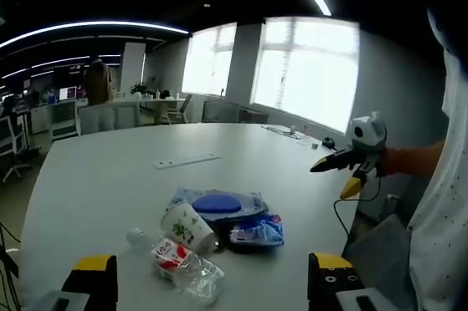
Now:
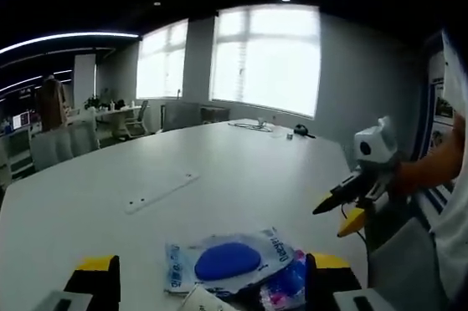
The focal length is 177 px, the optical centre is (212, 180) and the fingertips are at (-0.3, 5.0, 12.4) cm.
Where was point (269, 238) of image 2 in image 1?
[252, 196]
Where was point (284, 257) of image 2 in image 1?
[257, 208]
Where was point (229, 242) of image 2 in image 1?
[223, 194]
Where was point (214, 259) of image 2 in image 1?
[208, 200]
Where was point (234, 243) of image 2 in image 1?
[226, 195]
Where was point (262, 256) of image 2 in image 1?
[242, 205]
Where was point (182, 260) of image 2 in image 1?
[186, 198]
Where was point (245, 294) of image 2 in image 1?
[220, 225]
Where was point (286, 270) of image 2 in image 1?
[258, 219]
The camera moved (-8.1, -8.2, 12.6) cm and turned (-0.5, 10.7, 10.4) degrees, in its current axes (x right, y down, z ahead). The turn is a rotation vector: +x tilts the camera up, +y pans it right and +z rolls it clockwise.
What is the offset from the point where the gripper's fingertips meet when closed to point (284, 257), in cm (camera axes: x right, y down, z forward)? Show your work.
Match in image 1: (257, 208)
Lens distortion: too large to triangulate
Depth by eye: about 25.2 cm
Right of the camera: about 11.7 cm
Down from the camera: about 12.8 cm
From the fingertips = (right, down, depth) - fingertips = (11.7, 12.8, 25.2) - (-0.3, 5.0, 12.4) = (12.0, 7.8, 12.8) cm
Between the fingers? no
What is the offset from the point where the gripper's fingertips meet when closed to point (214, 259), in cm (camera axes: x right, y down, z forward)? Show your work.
Match in image 1: (208, 200)
Lens distortion: too large to triangulate
Depth by eye: about 27.8 cm
Right of the camera: about 0.4 cm
Down from the camera: about 13.5 cm
From the fingertips = (right, down, depth) - fingertips = (0.4, 13.5, 27.8) - (-0.3, 5.0, 12.4) = (0.7, 8.5, 15.4) cm
Between the fingers? no
